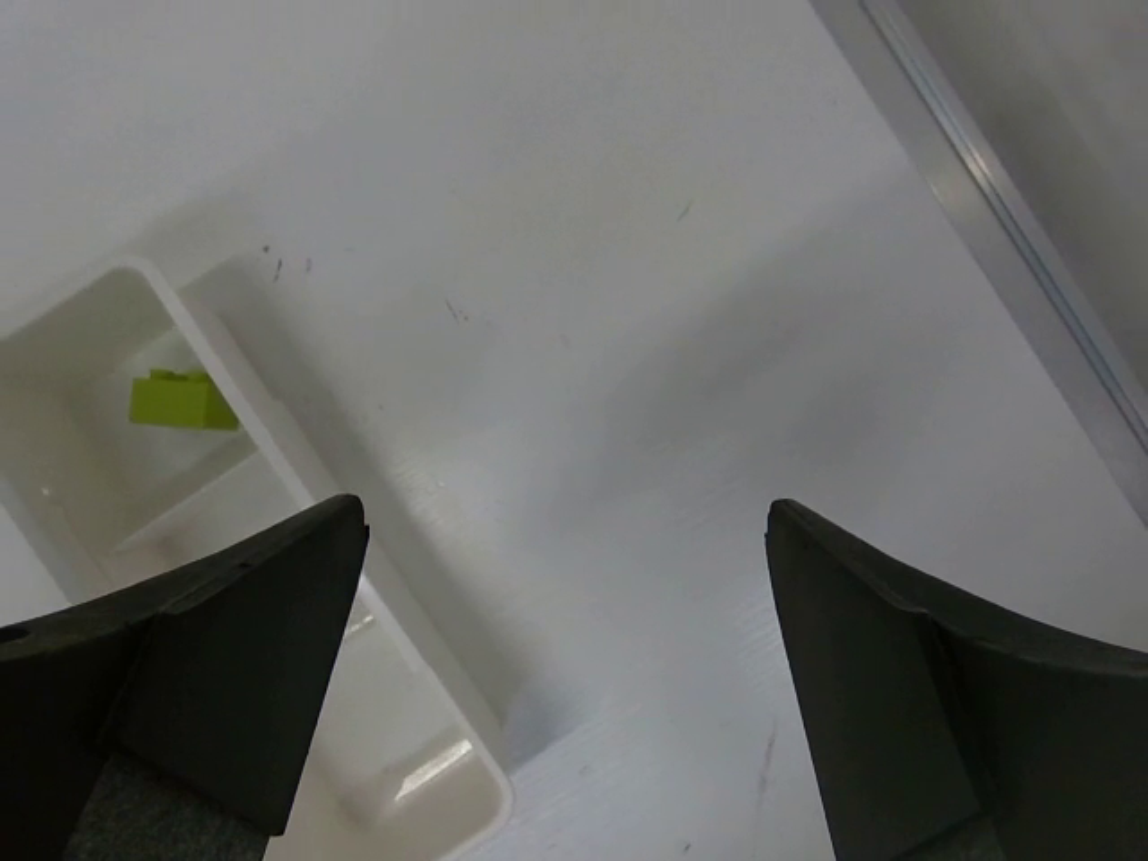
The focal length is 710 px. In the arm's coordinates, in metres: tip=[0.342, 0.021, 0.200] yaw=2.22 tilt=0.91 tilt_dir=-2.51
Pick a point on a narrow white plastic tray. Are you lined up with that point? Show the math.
Narrow white plastic tray: pixel (113, 503)
Spot straight below the gripper: (574, 482)
Gap right in the picture ≈ -0.207 m
Gap up in the picture ≈ -0.008 m
Picture right, in the arm's axes = (cos(yaw), sin(yaw)) = (cos(2.22), sin(2.22)) = (-0.605, 0.797)
Picture up, in the arm's axes = (-sin(yaw), cos(yaw)) = (-0.797, -0.605)
Move = gap right * picture right + gap up * picture up = -0.207 * (-0.605, 0.797) + (-0.008) * (-0.797, -0.605) = (0.132, -0.160) m
New position = tip + move = (0.342, 0.021) + (0.132, -0.160) = (0.474, -0.139) m
Length of the move = sqrt(0.132^2 + (-0.160)^2) = 0.207 m
Lined up (within 0.02 m)? 0.207 >= 0.02, so no
